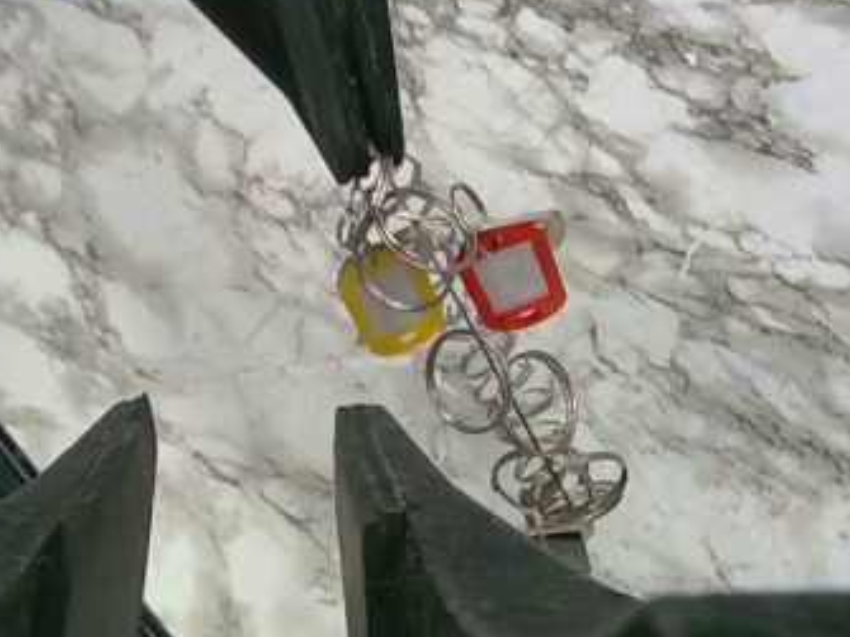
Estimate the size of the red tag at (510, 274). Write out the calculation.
Actual size ≈ 2.5 cm
Edges: (495, 226), (527, 325)
Size in the image = √((527 − 495)² + (325 − 226)²) = 104 px
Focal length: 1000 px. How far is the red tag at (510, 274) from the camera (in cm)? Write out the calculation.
Depth = focal length × actual size ÷ size in the image = 1000 × 2.5 ÷ 104 = 24.0 cm
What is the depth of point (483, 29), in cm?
57.4
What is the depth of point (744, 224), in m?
0.481
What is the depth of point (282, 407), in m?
0.504
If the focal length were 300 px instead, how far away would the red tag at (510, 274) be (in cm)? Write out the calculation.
Depth = focal length × actual size ÷ size in the image = 300 × 2.5 ÷ 104 = 7.2 cm
